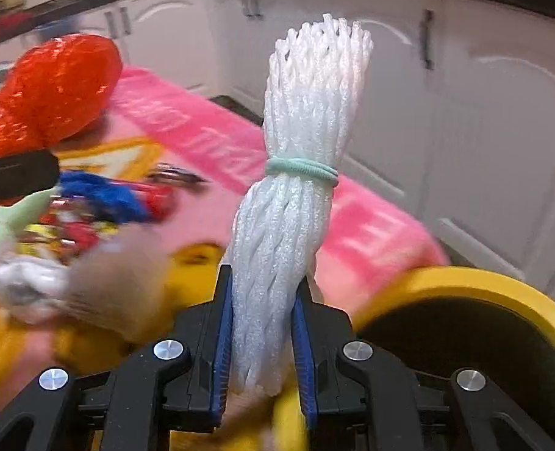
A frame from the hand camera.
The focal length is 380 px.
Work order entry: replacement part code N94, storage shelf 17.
[request] How far does the camera sit from the spot located at <46, 103>? In mm, please.
[reply] 136 mm.
[request] how far is the spot located at <46, 103> from the yellow-rimmed bin located at <479, 277> in real life
In mm, please.
[reply] 354 mm.
[request] does the camera sit more than 440 mm from the yellow-rimmed bin located at <479, 277>
[reply] No.
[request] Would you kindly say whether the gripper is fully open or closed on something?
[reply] The gripper appears to be closed on a bundled white item.
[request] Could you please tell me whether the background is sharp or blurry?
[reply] The background is blurry.
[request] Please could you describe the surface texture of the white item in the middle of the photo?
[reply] It looks crinkled, with many fine folds running along its length.
[request] What's the z-distance of point <247, 358> from the camera? In mm, please.
[reply] 107 mm.
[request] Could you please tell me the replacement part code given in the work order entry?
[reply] The replacement part code is N94.
